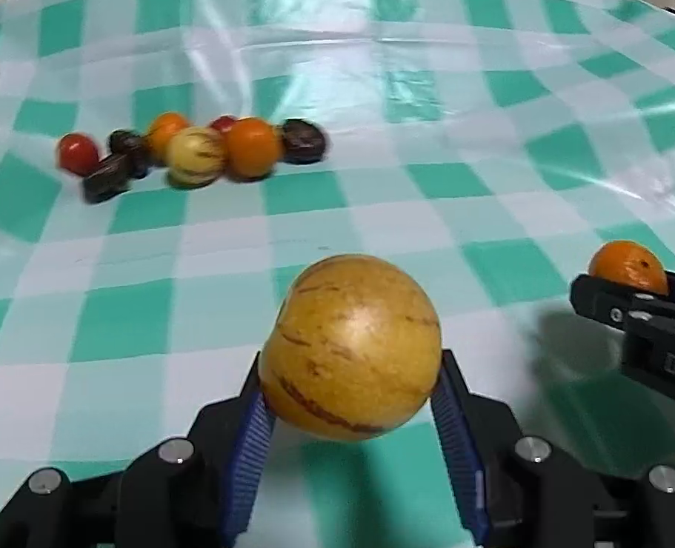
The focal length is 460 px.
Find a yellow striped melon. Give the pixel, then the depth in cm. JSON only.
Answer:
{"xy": [350, 346], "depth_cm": 9.8}

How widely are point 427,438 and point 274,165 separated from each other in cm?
25.5

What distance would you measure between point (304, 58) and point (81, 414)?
345 mm

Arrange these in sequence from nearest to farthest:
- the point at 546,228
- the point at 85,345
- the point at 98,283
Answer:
the point at 85,345
the point at 98,283
the point at 546,228

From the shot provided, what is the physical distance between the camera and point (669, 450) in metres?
0.163

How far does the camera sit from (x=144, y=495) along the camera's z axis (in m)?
0.068

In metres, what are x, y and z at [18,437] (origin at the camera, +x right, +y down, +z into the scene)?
(-0.151, 0.078, 0.166)

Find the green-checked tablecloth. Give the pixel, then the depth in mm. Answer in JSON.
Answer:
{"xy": [431, 181], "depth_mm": 345}

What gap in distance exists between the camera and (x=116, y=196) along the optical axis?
327 millimetres

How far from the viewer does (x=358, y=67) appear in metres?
0.395

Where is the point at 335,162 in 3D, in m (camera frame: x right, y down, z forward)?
(-0.002, -0.091, 0.367)

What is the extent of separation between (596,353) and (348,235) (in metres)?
0.166

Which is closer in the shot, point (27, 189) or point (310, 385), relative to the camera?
point (310, 385)

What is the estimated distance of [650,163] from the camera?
32.2cm

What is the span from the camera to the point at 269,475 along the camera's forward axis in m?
0.167

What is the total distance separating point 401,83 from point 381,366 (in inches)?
14.39

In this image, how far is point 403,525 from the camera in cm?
15.1

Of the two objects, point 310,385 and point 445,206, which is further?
point 445,206

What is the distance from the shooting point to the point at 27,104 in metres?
0.324
